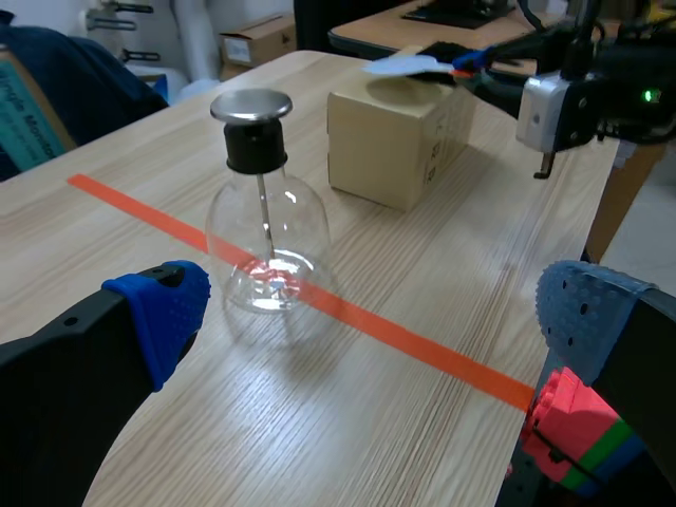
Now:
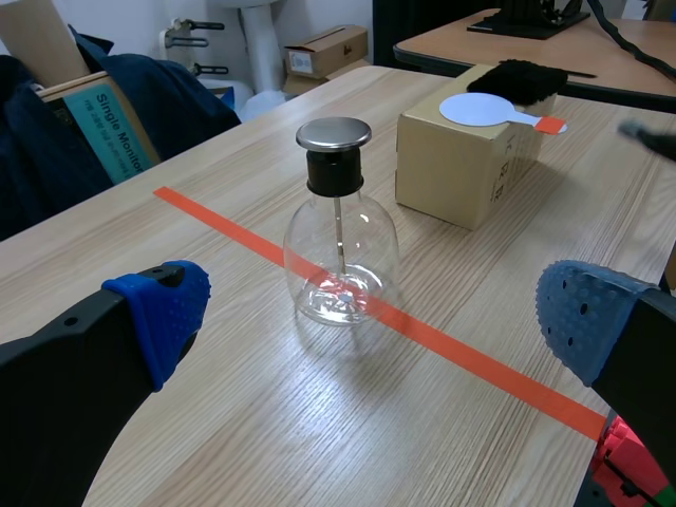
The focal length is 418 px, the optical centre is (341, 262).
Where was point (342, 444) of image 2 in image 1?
[273, 436]
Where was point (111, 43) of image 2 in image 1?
[11, 15]
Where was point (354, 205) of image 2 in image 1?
[279, 185]
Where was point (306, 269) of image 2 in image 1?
[234, 256]
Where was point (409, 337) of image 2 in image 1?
[343, 321]
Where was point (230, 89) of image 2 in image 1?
[163, 76]
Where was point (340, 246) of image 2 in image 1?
[267, 229]
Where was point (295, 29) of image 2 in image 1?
[230, 14]
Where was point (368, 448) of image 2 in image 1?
[300, 438]
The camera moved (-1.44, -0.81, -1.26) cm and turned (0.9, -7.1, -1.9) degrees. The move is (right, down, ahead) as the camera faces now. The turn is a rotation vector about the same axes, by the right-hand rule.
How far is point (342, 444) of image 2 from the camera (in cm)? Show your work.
Same point in image 1: (273, 436)
Lens distortion: small
Without the rotation = (273, 436) rotated by (-0.9, 7.1, 1.9) degrees = (319, 440)
Shift in x = 319 - 342 = -23 px
Pixels from centre = 319 - 341 = -22 px
Depth = (focal length * move right - pixels from centre * move ahead) / shift = (418 * (-1.44) - (-22) * (-1.26)) / (-23) = (-601.92 - 27.72) / (-23) = -629.64 / (-23) = 27.4 cm
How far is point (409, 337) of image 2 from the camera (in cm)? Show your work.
Same point in image 1: (343, 321)
Lens distortion: small
Without the rotation = (343, 321) rotated by (-0.9, 7.1, 1.9) degrees = (393, 329)
Shift in x = 393 - 409 = -16 px
Pixels from centre = 393 - 341 = 52 px
Depth = (focal length * move right - pixels from centre * move ahead) / shift = (418 * (-1.44) - 52 * (-1.26)) / (-16) = (-601.92 - (-65.52)) / (-16) = -536.4 / (-16) = 33.5 cm
